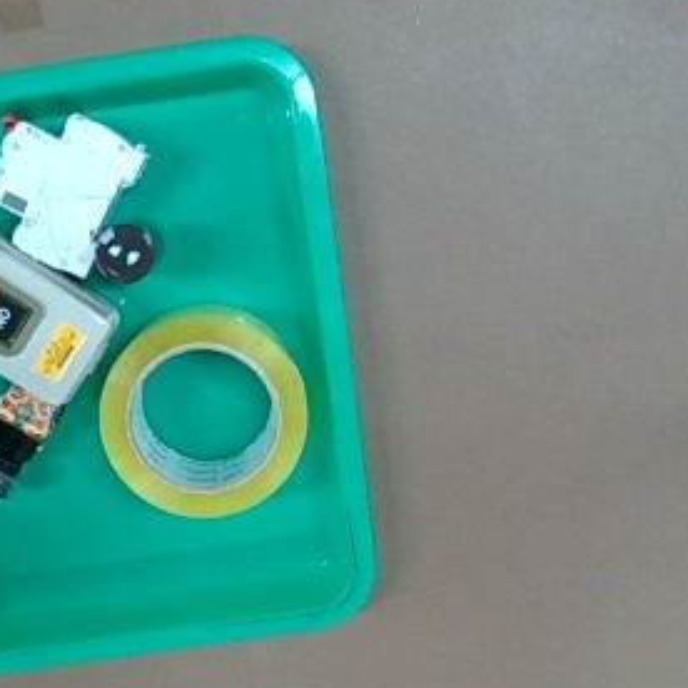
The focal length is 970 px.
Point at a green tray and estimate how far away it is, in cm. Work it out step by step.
Location: (337, 340)
Edges: (58, 63), (146, 655)
Apparent size = sqrt((146 - 58)^2 + (655 - 63)^2) = 599 px
True size: about 33.7 cm
Depth = focal length * true size / apparent size = 970 * 33.7 / 599 = 54.6 cm
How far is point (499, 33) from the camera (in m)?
0.521
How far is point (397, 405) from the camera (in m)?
0.564
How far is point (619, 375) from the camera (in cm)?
56.1
